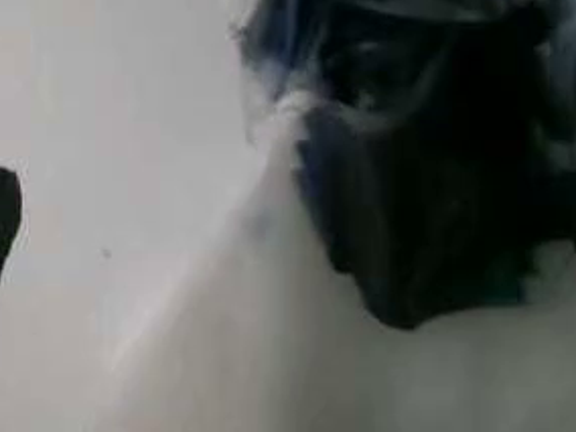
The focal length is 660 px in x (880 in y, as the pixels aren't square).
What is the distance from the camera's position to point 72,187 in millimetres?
219

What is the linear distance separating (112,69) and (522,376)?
0.126m

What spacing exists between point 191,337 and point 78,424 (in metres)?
0.096

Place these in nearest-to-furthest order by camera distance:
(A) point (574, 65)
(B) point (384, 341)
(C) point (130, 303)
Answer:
(A) point (574, 65)
(B) point (384, 341)
(C) point (130, 303)

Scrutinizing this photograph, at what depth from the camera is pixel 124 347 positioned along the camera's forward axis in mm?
230

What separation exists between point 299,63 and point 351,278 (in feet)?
0.133

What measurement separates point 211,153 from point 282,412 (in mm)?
56

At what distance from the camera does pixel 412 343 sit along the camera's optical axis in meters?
0.151

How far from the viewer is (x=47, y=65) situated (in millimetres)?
208

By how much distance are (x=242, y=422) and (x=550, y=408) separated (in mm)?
75

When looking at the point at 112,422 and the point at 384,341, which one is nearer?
the point at 384,341

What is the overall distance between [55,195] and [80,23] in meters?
0.053

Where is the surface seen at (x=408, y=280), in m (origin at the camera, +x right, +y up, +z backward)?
(0.024, -0.010, -0.137)

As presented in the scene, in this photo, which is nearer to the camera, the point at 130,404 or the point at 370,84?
the point at 370,84

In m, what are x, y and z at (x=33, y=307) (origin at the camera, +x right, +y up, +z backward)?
(-0.102, -0.027, -0.255)

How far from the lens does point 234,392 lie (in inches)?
7.00

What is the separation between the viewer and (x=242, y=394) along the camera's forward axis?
0.175m

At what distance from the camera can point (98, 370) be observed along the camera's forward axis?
24.2 centimetres

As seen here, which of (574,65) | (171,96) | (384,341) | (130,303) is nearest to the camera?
(574,65)

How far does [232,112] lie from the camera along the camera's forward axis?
0.174 metres

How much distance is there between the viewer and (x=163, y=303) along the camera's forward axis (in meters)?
0.211

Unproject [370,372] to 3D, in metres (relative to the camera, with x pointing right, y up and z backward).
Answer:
(0.018, -0.027, -0.156)
